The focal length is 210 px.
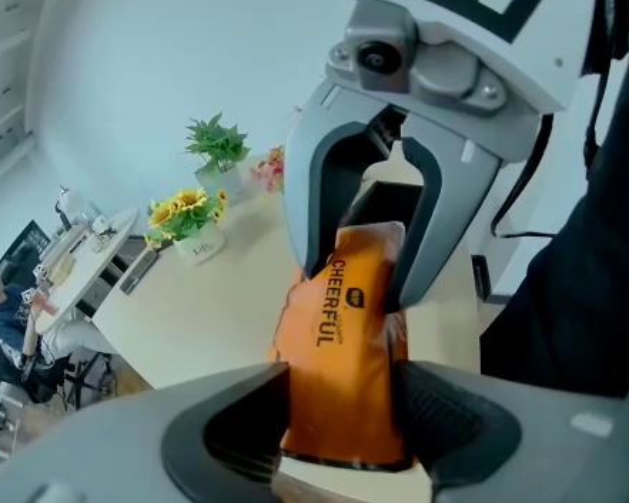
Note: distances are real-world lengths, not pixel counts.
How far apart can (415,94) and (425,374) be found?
117 mm

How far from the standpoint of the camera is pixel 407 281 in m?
0.104

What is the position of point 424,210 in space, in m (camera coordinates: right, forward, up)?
(0.051, 0.093, 0.020)

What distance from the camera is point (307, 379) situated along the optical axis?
0.087m

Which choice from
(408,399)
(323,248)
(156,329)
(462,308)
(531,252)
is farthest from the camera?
(531,252)

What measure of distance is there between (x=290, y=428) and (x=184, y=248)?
0.539 meters

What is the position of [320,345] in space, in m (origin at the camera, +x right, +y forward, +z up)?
(0.002, 0.095, -0.044)

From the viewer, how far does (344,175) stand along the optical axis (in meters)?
0.131

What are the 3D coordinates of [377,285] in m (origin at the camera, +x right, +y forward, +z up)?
(0.034, 0.111, -0.018)

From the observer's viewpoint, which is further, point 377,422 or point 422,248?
point 422,248

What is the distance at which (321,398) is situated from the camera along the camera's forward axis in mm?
80

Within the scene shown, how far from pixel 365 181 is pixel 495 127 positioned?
0.558 m

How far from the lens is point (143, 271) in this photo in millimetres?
604

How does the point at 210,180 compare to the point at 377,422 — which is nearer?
the point at 377,422

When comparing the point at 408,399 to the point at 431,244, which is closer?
the point at 408,399

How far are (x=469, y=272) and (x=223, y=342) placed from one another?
0.454 metres

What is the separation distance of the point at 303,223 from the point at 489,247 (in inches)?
46.99

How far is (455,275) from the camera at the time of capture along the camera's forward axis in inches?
12.56

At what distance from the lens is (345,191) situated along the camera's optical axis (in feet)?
0.458

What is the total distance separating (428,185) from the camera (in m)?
0.091

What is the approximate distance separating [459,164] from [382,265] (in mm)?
68

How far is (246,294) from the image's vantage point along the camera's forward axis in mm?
426

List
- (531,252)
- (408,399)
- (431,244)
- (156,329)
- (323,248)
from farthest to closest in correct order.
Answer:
1. (531,252)
2. (156,329)
3. (323,248)
4. (431,244)
5. (408,399)
